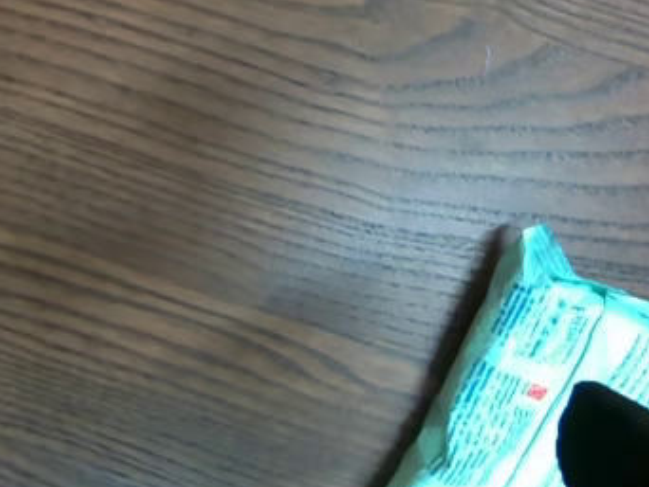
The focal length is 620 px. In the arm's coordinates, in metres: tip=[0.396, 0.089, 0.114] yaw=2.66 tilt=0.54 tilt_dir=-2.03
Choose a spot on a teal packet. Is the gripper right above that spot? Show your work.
Teal packet: pixel (564, 332)
Spot straight below the gripper: (261, 317)
Error right in the image ≈ 0.090 m
Error up in the image ≈ 0.000 m
Image right, in the arm's axes = (cos(yaw), sin(yaw)) = (cos(2.66), sin(2.66)) = (-0.886, 0.463)
Image up, in the arm's axes = (-sin(yaw), cos(yaw)) = (-0.463, -0.886)
Move = error right × image right + error up × image up = 0.090 × (-0.886, 0.463) + 0.000 × (-0.463, -0.886) = (-0.080, 0.042) m
Goal = tip + move = (0.396, 0.089) + (-0.080, 0.042) = (0.316, 0.131) m
Length of the move = √((-0.080)² + 0.042²) = 0.090 m
Lined up (within 0.02 m)? 0.090 ≥ 0.02, so no
